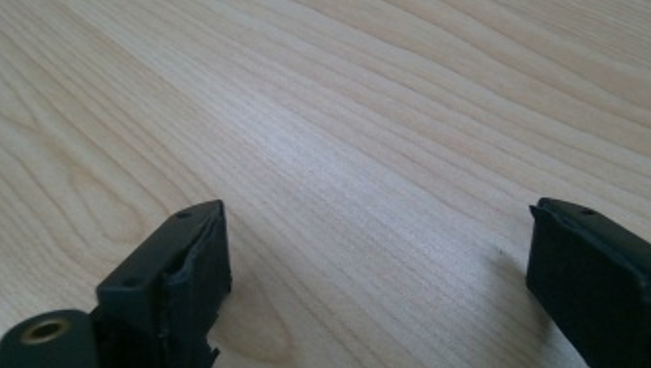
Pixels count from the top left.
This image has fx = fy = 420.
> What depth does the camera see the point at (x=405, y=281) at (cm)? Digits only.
10
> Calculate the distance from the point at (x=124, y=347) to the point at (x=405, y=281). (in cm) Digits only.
7
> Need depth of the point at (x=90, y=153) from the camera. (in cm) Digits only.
13
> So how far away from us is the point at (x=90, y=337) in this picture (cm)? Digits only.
6
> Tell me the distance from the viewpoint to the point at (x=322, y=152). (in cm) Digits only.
12
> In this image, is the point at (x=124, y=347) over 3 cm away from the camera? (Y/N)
Y
